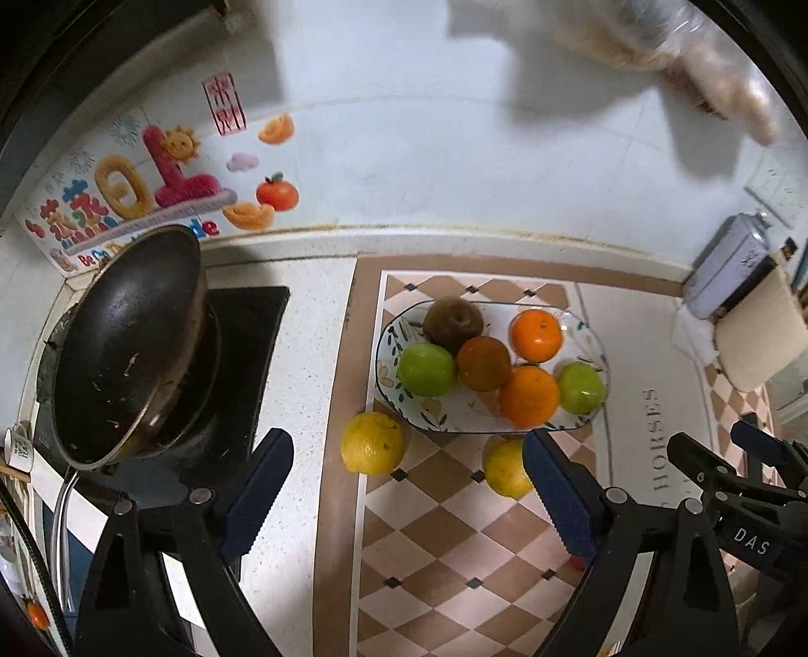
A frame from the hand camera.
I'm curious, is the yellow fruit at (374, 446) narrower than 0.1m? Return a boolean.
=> true
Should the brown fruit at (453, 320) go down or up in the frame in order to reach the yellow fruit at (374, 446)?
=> down
